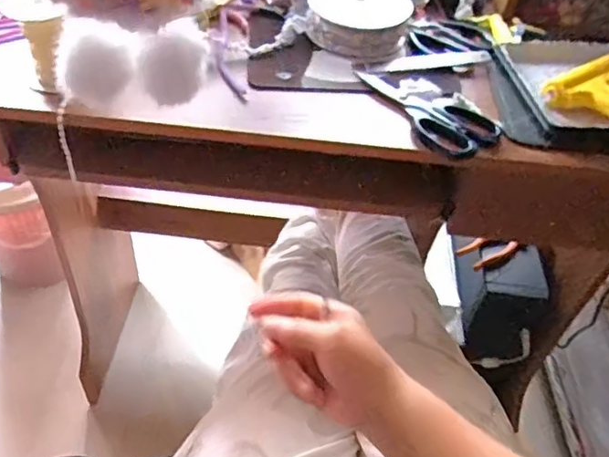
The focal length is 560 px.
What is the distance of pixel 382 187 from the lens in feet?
2.272

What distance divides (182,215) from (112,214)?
5.04 inches

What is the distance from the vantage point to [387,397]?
385 mm

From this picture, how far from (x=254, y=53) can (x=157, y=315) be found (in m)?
0.765

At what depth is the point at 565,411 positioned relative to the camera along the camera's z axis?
1.127 m

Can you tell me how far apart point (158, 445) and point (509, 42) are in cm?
89.5

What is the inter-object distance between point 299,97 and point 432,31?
0.752 feet

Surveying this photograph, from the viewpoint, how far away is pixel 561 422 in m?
1.126

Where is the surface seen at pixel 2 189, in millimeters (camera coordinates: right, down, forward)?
(-574, -75, 1031)

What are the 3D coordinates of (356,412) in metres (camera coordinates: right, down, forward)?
(0.036, 0.130, 0.393)

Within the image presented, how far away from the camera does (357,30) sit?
691 millimetres

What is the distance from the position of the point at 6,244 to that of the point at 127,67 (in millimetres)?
1001

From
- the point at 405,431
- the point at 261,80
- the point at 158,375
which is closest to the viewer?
the point at 405,431

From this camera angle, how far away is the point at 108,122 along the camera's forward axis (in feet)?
1.919

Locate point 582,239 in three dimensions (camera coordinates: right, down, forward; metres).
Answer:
(0.364, 0.016, 0.767)

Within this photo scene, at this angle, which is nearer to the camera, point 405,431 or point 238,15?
point 405,431

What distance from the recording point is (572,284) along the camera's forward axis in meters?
0.856

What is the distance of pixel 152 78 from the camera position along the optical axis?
0.292 metres

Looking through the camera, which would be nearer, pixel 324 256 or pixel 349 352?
pixel 349 352

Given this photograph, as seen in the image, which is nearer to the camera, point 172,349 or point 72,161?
point 72,161

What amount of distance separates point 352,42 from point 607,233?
39.3 centimetres

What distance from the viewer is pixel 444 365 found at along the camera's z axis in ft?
1.845

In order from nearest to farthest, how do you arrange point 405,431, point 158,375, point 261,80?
point 405,431, point 261,80, point 158,375
